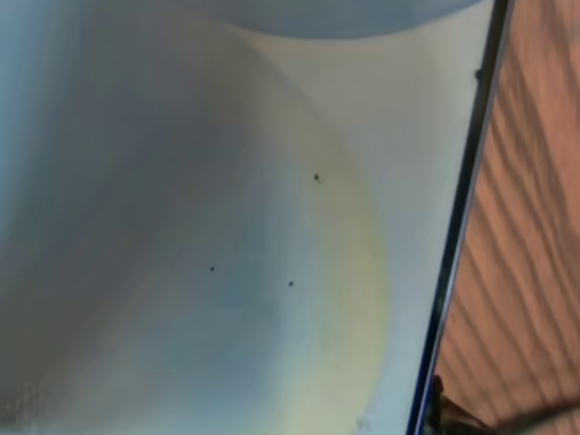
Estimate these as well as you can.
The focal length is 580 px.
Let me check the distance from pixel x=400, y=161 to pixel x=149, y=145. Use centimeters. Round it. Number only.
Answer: 3
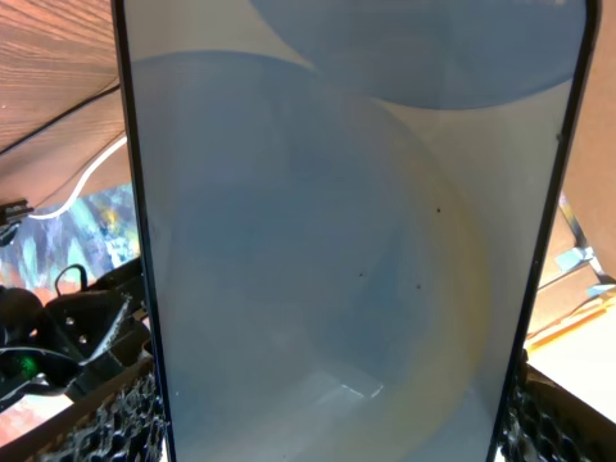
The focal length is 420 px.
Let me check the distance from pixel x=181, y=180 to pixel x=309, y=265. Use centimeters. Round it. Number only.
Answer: 3
